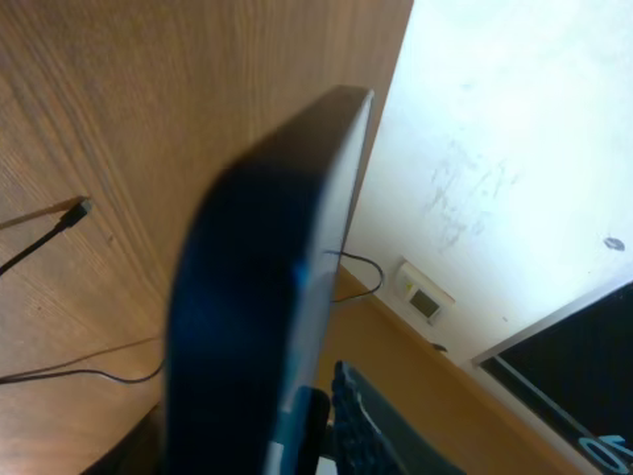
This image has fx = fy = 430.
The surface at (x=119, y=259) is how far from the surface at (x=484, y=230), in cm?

I get 50.8 cm.

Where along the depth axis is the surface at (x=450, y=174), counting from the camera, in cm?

The surface at (x=450, y=174) sits about 63.1 cm away.

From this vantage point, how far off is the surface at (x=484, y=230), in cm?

Somewhere near 65.5 cm.

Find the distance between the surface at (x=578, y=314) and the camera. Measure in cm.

I'd say 63.4 cm.

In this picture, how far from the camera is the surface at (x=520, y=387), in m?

Estimated at 0.871 m.

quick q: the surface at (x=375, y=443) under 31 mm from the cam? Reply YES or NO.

NO

